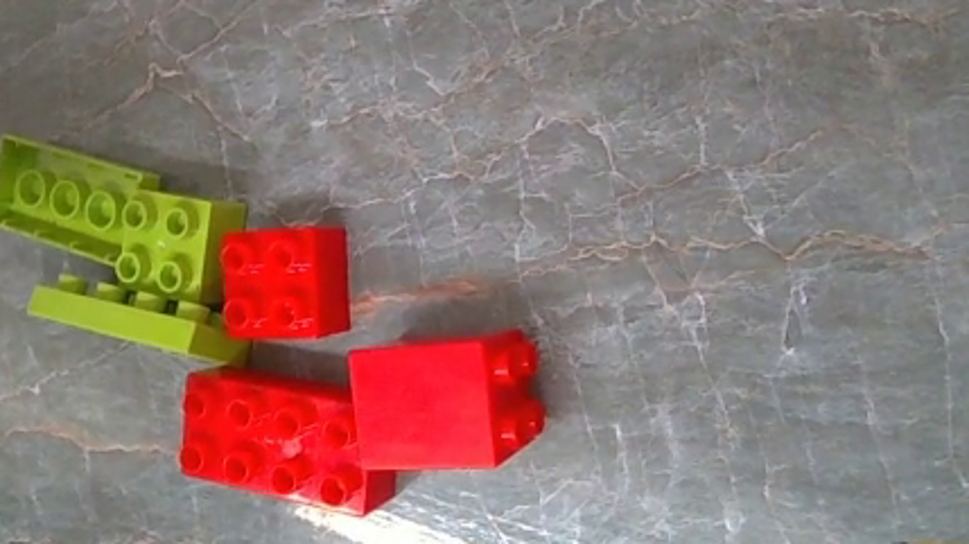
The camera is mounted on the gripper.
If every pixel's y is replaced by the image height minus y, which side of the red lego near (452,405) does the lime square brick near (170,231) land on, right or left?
Left
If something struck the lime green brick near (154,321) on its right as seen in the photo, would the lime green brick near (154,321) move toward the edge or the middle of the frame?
The edge
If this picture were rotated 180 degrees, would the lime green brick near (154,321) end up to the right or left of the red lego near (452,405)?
Right
